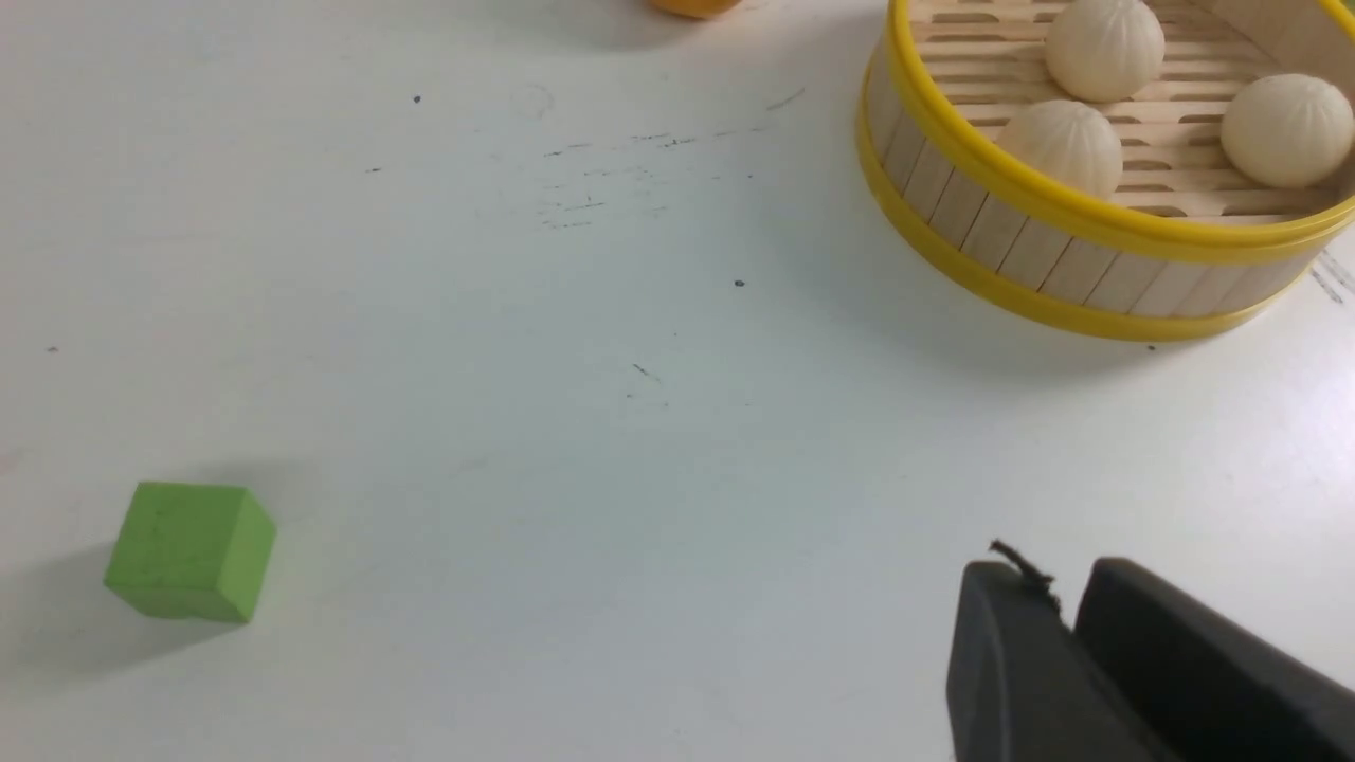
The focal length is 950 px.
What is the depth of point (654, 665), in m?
0.315
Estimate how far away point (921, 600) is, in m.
0.335
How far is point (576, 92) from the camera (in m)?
0.455
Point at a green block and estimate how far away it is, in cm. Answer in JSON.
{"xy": [194, 549], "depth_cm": 28.9}
